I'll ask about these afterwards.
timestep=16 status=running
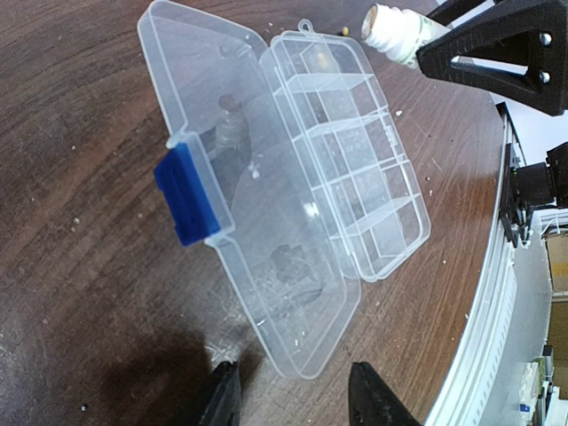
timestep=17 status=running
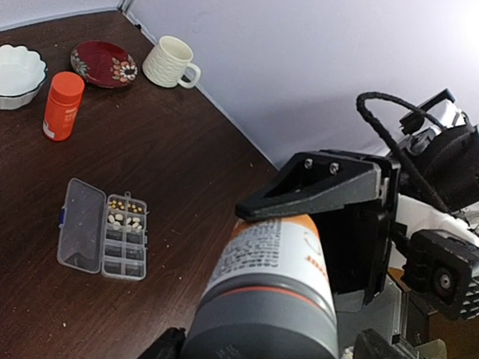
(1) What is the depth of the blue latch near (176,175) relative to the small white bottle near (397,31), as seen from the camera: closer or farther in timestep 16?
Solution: closer
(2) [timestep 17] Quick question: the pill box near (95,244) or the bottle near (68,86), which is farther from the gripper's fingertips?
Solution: the bottle
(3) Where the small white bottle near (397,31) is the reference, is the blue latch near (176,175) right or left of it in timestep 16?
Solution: left
